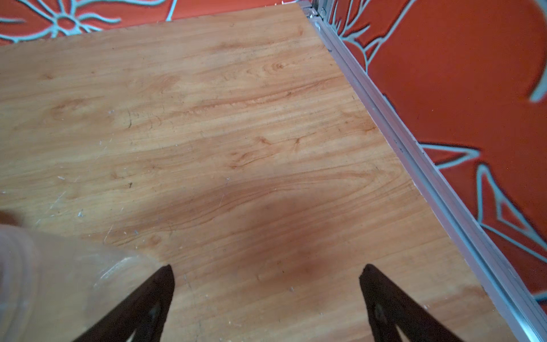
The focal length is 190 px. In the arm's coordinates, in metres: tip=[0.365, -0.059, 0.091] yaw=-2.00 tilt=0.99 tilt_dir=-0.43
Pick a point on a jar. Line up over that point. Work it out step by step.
Jar: pixel (45, 281)
Spot straight below the gripper: (268, 280)
Gap right in the picture ~ -0.185 m
Gap up in the picture ~ -0.001 m
Picture right, in the arm's axes = (cos(yaw), sin(yaw)) = (cos(-2.00), sin(-2.00)) = (-0.416, -0.909)
Picture up, in the arm's axes = (-sin(yaw), cos(yaw)) = (0.909, -0.416)
Move = gap right * picture right + gap up * picture up = -0.185 * (-0.416, -0.909) + (-0.001) * (0.909, -0.416) = (0.076, 0.169) m
Target = tip + move = (0.365, -0.059) + (0.076, 0.169) = (0.441, 0.110) m
Length of the move = sqrt(0.076**2 + 0.169**2) = 0.185 m
Already lined up (within 0.02 m)? 0.185 >= 0.02, so no
